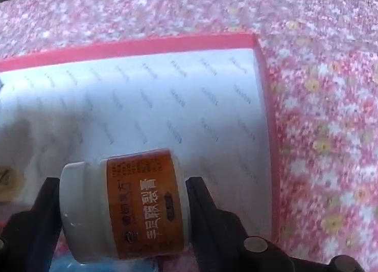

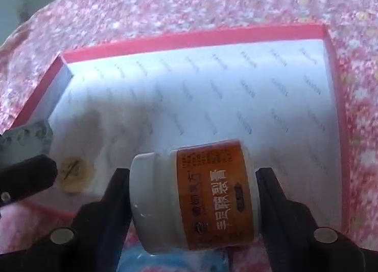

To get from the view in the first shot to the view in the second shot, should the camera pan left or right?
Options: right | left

left

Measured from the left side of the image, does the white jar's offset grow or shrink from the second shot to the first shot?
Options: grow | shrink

shrink

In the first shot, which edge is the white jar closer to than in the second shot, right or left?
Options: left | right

left

